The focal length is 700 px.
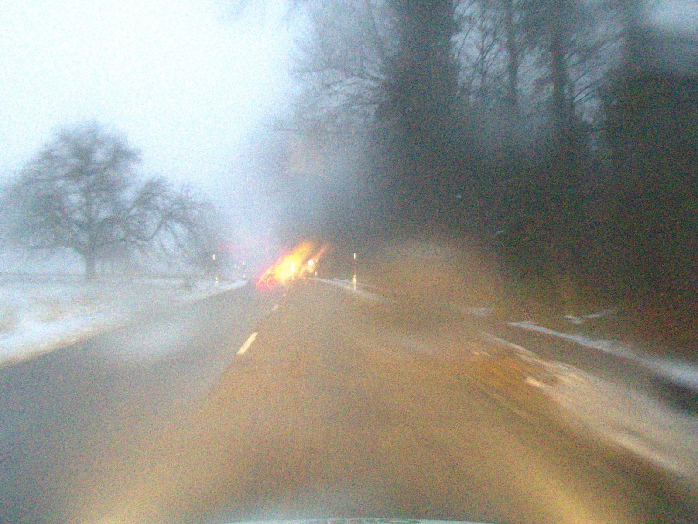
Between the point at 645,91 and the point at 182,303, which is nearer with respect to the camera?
the point at 645,91

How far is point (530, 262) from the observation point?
22.4 meters

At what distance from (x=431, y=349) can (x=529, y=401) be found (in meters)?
5.30

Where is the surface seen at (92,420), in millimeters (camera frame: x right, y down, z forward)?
(-2590, 1523, 7037)

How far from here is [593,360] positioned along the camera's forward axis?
39.5 feet

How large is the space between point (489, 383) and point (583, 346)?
4.79 meters

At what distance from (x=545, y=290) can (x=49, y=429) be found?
17737 mm

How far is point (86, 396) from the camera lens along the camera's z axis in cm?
826

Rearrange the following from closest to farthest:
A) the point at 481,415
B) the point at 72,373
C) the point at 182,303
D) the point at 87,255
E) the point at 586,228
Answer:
1. the point at 481,415
2. the point at 72,373
3. the point at 586,228
4. the point at 182,303
5. the point at 87,255

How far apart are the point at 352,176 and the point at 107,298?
11.0 m

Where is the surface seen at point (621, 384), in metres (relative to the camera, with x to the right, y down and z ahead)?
(3.54, 1.52, 9.30)

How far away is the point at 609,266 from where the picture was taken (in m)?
18.8

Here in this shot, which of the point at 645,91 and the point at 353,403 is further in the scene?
the point at 645,91

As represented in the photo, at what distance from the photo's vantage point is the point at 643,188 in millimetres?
12905

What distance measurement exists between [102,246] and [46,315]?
1030 inches

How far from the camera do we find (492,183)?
25.0m

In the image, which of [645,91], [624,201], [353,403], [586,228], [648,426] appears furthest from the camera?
[586,228]

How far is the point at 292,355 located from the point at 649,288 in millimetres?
6477

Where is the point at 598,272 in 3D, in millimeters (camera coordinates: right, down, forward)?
(7423, 296, 21178)

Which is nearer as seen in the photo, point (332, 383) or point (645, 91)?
point (332, 383)

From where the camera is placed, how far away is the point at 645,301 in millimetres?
12615

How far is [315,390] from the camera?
28.5 feet

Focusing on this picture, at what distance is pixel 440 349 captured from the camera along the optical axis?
13725 mm
